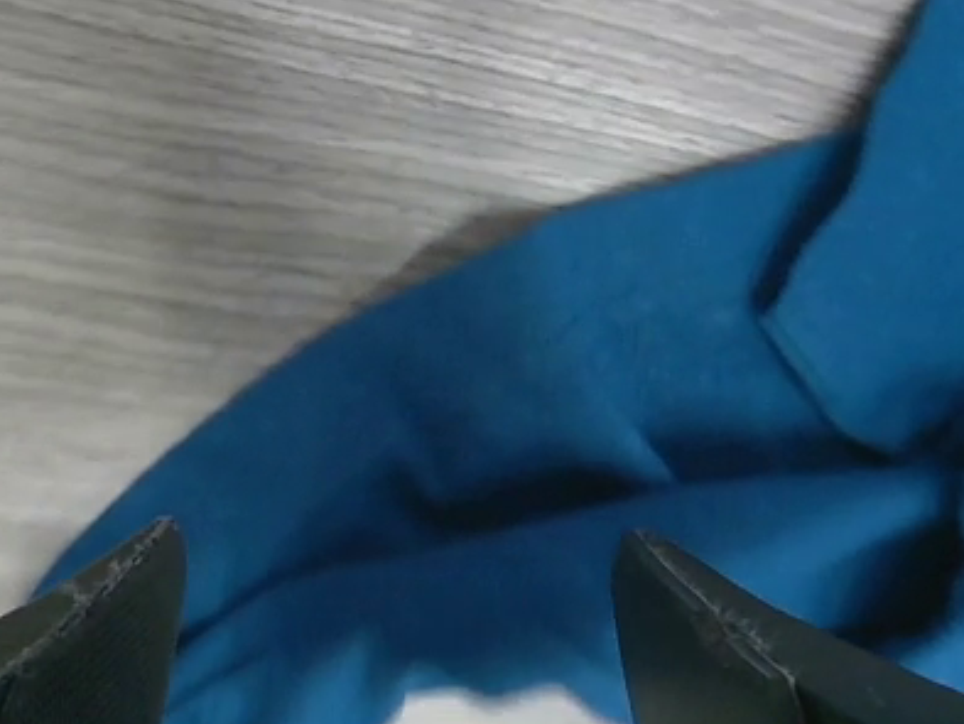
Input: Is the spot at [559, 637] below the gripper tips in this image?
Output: Yes.
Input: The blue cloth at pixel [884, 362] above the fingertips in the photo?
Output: Yes.
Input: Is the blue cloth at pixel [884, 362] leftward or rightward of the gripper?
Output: The answer is right.
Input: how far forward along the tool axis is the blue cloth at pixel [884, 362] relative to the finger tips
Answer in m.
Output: About 0.059 m, forward only.
